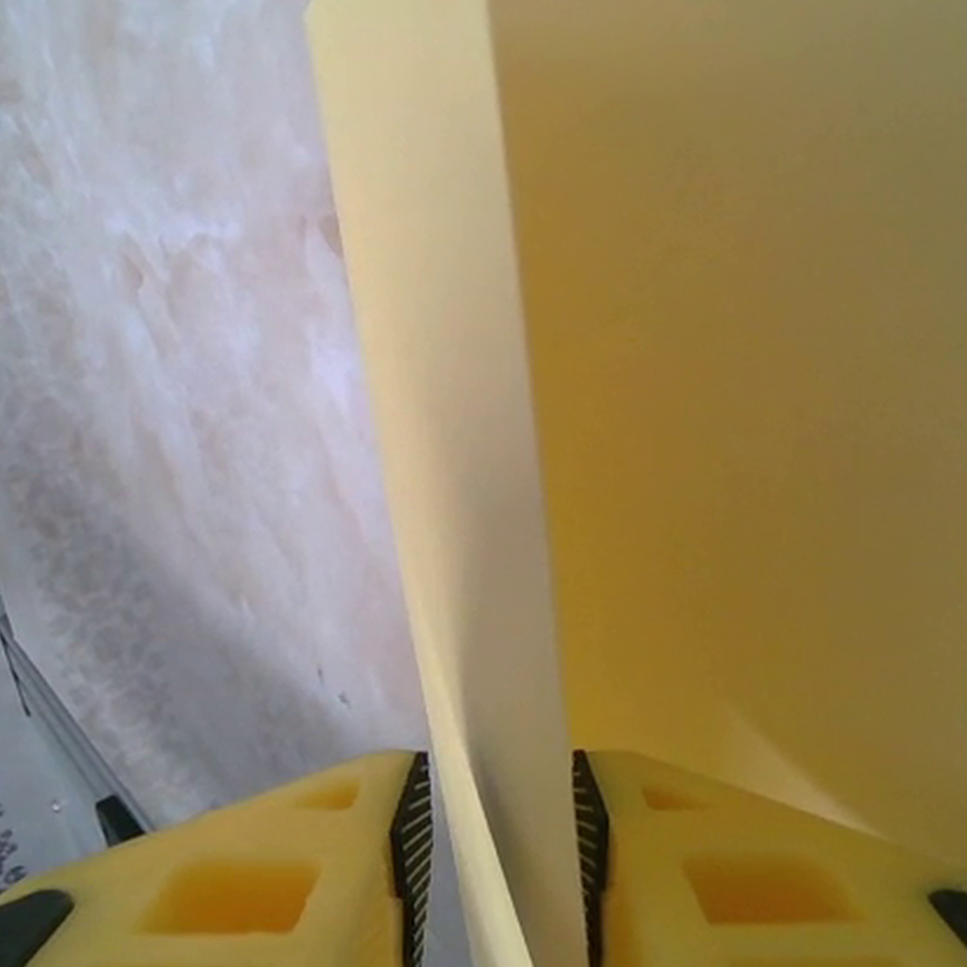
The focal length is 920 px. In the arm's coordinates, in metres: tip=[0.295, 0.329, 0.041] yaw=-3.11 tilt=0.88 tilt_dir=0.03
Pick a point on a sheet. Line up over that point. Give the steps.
Sheet: pixel (778, 343)
Spot straight below the gripper: (688, 673)
Gap right in the image ≈ 0.005 m
Gap up in the image ≈ 0.043 m
Image right, in the arm's axes = (cos(yaw), sin(yaw)) = (cos(-3.11), sin(-3.11)) = (-1.000, -0.032)
Image up, in the arm's axes = (-sin(yaw), cos(yaw)) = (0.032, -1.000)
Move = gap right · image right + gap up · image up = 0.005 · (-1.000, -0.032) + 0.043 · (0.032, -1.000) = (-0.004, -0.043) m
Target = tip + move = (0.295, 0.329) + (-0.004, -0.043) = (0.291, 0.286) m
Distance to move = √((-0.004)² + (-0.043)²) = 0.043 m
Lined up to begin with (within 0.02 m)? 0.043 ≥ 0.02, so no
